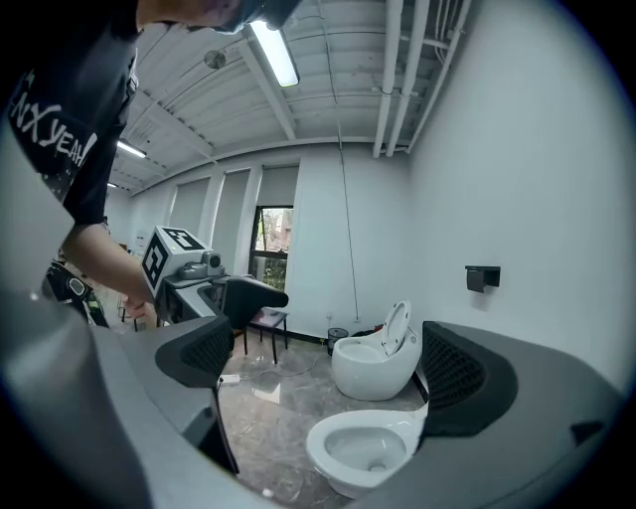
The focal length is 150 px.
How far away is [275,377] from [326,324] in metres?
0.873

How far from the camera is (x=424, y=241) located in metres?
1.369

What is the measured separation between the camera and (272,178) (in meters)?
2.344

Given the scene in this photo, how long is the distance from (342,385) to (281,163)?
9.627 feet

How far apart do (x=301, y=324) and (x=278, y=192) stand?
199.5 cm

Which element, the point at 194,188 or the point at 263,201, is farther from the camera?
the point at 194,188

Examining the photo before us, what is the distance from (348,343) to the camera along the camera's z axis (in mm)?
1164

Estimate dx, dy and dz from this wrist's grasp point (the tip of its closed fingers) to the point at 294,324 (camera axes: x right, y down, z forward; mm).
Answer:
(-329, 944, 1743)

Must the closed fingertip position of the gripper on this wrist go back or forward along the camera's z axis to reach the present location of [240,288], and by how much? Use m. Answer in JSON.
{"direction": "forward", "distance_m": 0.105}

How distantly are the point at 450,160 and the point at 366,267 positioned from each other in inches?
54.10

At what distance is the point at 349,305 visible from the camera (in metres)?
1.753

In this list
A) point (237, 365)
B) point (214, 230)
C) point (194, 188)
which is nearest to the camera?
point (237, 365)

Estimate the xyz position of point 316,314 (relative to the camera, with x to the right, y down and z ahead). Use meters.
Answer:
(-0.047, 0.832, 1.816)

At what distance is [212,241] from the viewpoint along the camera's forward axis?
2419 millimetres

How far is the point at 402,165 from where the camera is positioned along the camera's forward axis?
1768 mm

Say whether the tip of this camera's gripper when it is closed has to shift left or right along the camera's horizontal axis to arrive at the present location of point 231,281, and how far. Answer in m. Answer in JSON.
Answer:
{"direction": "left", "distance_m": 0.126}

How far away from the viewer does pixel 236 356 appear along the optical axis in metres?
1.231

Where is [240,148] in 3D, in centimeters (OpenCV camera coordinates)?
(-131.6, -166.8, 206.8)

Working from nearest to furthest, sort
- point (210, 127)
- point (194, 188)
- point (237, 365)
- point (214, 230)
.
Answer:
point (237, 365) < point (210, 127) < point (214, 230) < point (194, 188)

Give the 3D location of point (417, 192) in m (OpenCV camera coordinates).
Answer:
(1.162, -0.673, 1.553)

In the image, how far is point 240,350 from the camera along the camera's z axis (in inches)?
53.15

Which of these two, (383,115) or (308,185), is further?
(308,185)

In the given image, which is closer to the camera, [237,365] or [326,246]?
[237,365]

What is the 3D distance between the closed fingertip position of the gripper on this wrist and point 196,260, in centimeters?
19.2

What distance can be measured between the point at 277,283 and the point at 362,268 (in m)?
1.305

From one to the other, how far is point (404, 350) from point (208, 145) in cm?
388.9

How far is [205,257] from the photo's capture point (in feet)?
0.630
